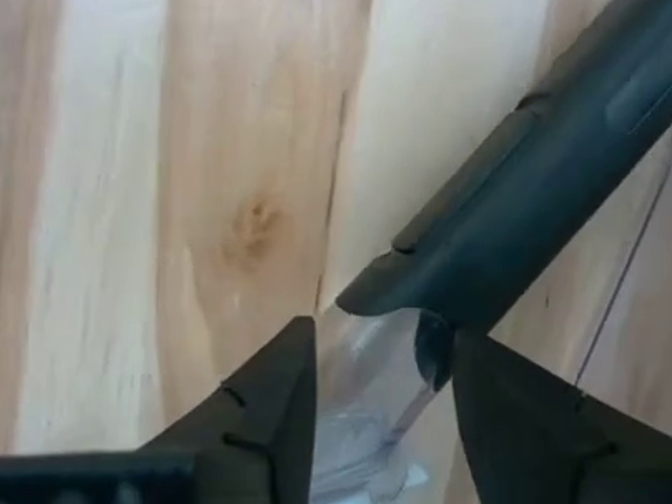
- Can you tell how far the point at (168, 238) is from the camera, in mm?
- 148 mm
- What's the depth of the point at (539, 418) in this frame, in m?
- 0.068 m
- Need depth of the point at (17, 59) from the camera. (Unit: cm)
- 12.9 cm
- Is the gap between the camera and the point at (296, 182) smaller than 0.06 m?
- No
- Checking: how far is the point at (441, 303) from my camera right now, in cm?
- 11.7 cm
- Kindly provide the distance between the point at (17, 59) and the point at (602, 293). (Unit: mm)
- 171 mm
